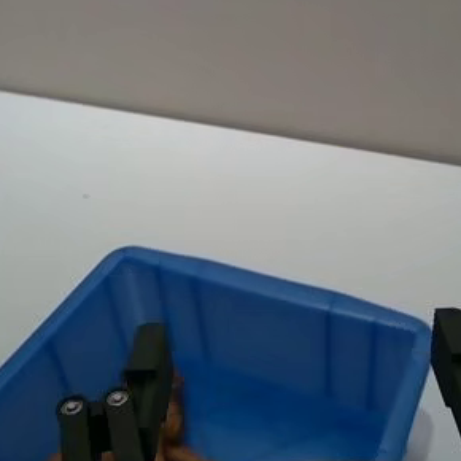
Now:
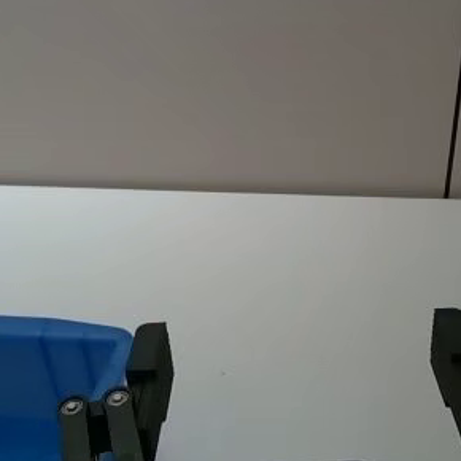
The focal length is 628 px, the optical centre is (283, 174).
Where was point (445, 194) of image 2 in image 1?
out of view
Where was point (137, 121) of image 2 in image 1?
[396, 81]
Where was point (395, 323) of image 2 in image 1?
out of view
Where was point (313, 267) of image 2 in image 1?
out of view
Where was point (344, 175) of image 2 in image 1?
out of view
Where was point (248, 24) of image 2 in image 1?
out of view
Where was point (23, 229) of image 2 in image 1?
[266, 181]
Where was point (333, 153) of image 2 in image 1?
out of view
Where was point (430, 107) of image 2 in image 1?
out of view
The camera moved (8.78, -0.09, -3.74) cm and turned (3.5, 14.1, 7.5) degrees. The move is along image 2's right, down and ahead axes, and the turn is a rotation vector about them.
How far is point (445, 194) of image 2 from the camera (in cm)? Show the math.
Match in image 1: out of view, so can't triangulate
Estimated depth: about 57.8 cm
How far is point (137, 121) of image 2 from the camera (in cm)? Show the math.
Match in image 1: (396, 81)
Lens distortion: small
Without the rotation = (396, 81) rotated by (-3.5, -14.1, -7.5) degrees = (230, 117)
Shift in x = 230 - 137 = 93 px
Pixels from centre = 230 - 283 = -53 px
Depth = (focal length * move right - pixels from centre * move ahead) / shift = (628 * 8.78 - (-53) * (-3.74)) / 93 = (5513.84 - 198.22) / 93 = 5315.62 / 93 = 57.2 cm
